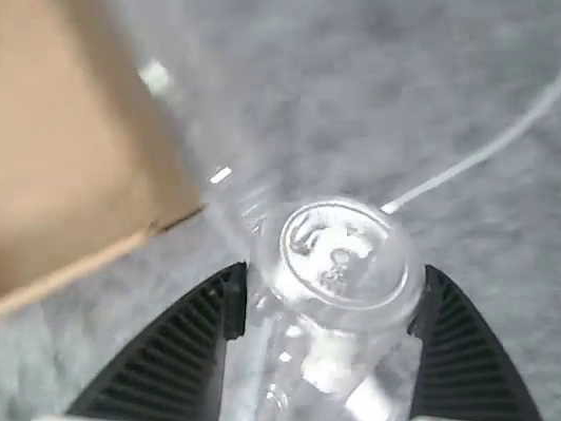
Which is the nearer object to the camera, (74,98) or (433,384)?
(433,384)

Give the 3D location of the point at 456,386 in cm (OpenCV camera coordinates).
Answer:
(3.3, 3.3, 8.9)

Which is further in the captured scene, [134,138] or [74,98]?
[74,98]

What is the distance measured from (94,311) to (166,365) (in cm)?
17.2

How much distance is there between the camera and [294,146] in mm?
207

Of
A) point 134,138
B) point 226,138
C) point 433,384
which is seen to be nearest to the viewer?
point 433,384

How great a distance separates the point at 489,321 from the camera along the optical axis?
0.196 meters

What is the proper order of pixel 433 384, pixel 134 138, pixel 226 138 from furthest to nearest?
pixel 226 138
pixel 134 138
pixel 433 384

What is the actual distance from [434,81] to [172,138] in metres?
0.110

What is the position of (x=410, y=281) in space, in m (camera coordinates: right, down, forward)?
(0.034, 0.019, 0.123)

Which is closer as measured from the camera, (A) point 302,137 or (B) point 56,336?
(A) point 302,137

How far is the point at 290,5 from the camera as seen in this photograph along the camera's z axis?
0.656 ft

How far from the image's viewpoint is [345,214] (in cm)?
12.8

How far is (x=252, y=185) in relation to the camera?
0.707 feet

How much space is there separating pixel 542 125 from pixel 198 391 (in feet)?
0.528

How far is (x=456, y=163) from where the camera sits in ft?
0.623

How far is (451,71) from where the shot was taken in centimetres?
18.6

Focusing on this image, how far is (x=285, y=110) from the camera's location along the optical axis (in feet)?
0.676

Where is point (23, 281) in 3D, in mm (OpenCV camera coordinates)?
(-131, 36, 253)

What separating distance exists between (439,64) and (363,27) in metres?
0.035

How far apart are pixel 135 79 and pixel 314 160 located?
80mm

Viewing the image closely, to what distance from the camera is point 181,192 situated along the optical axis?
19.0 cm

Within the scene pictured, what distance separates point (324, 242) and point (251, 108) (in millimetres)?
101
